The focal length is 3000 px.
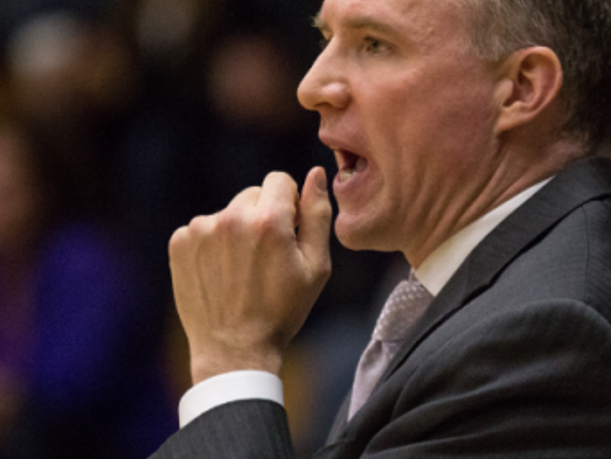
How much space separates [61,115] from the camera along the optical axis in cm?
987

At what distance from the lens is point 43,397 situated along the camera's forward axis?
8.93 metres

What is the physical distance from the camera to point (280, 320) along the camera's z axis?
366 cm

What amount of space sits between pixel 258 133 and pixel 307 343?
71 centimetres

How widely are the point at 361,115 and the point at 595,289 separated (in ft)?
1.93

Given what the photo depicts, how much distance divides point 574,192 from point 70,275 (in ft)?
18.7

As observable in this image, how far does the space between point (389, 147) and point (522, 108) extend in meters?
0.18

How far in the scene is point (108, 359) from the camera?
9.11 m

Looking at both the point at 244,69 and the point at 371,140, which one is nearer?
the point at 371,140

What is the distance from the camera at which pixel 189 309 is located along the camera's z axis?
3.71 meters

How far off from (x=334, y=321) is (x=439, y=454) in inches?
236

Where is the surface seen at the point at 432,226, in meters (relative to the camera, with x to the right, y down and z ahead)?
(0.16, 0.00, 3.78)

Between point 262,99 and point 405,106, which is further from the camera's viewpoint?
point 262,99

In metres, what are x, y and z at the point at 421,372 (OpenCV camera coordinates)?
(0.13, 0.16, 3.30)

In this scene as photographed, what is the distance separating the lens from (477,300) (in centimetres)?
344

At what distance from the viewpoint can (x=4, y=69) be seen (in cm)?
1185

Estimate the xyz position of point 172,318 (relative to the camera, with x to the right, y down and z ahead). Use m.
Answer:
(-0.45, 0.30, 10.11)

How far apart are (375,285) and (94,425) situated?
0.95 metres

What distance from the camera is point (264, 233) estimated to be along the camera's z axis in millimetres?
3664

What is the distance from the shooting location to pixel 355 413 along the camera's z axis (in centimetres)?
359
